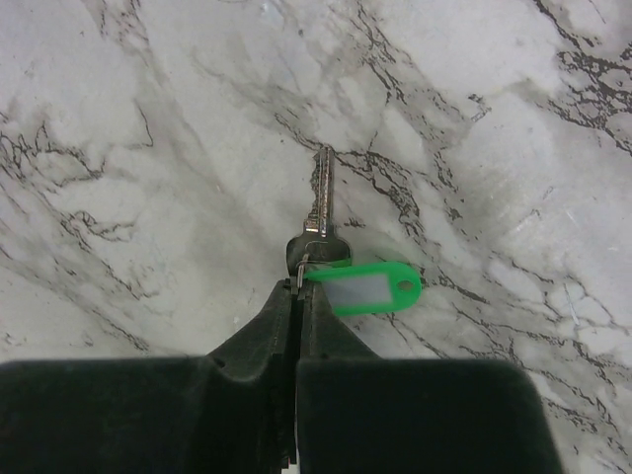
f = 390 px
the spot at [561, 454] vs the spot at [613, 37] nearer ... The spot at [613, 37]
the spot at [11, 340] vs the spot at [510, 52] nearer ... The spot at [510, 52]
Distance (the green-tagged key near [322, 207], the spot at [338, 281]) ... 2.8 centimetres
direct distance the spot at [489, 171]–the spot at [11, 340] ... 23.7 centimetres
distance the spot at [561, 454] to the spot at [613, 37] ... 15.9 centimetres
the green-tagged key near [322, 207] distance from lens ... 14.5 centimetres
